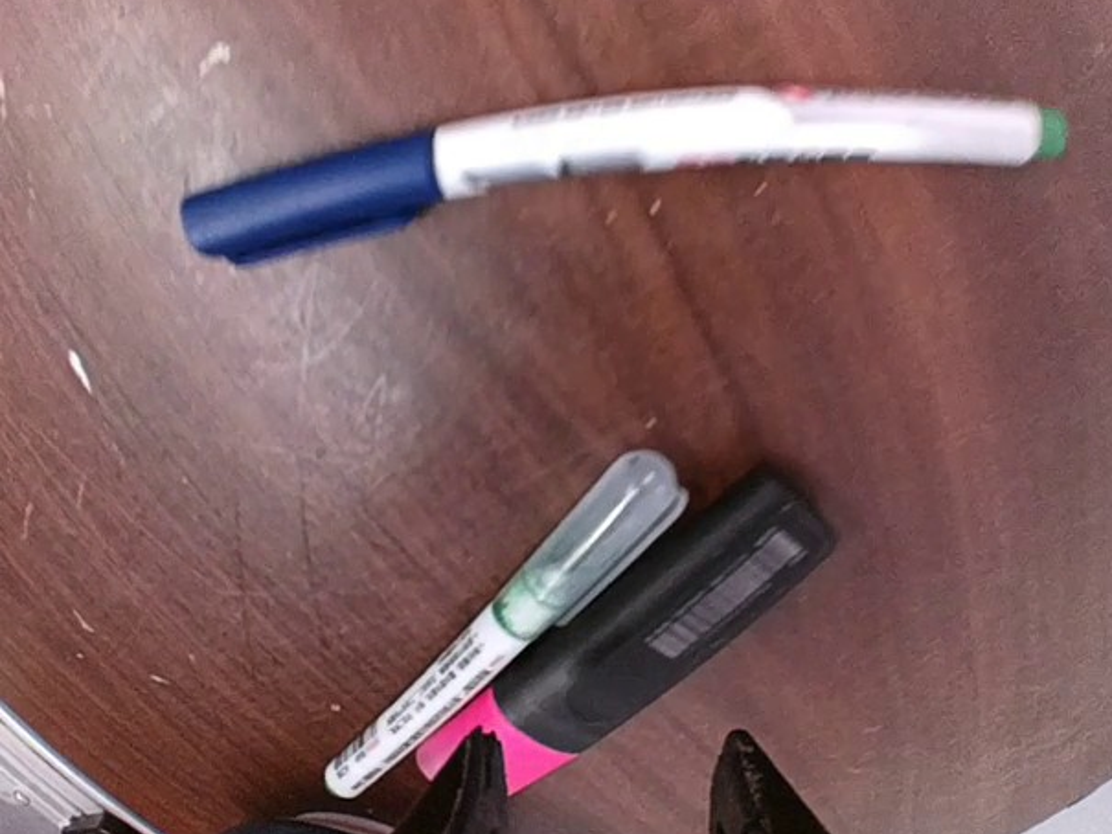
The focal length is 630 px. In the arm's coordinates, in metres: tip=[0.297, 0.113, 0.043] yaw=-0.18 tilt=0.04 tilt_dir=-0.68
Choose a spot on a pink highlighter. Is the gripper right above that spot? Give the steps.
Pink highlighter: at (644, 634)
Spot straight below the gripper: (601, 663)
Offset right in the image: about 0.008 m
Offset up in the image: about 0.007 m
Image right, in the arm's axes = (cos(yaw), sin(yaw)) = (cos(-0.18), sin(-0.18)) = (0.984, -0.179)
Image up, in the arm's axes = (-sin(yaw), cos(yaw)) = (0.179, 0.984)
Move = offset right * image right + offset up * image up = 0.008 * (0.984, -0.179) + 0.007 * (0.179, 0.984) = (0.009, 0.005) m
New position = tip + move = (0.297, 0.113) + (0.009, 0.005) = (0.306, 0.118) m
Distance to move = sqrt(0.009^2 + 0.005^2) = 0.010 m
Lined up (within 0.02 m)? 0.010 < 0.02, so yes
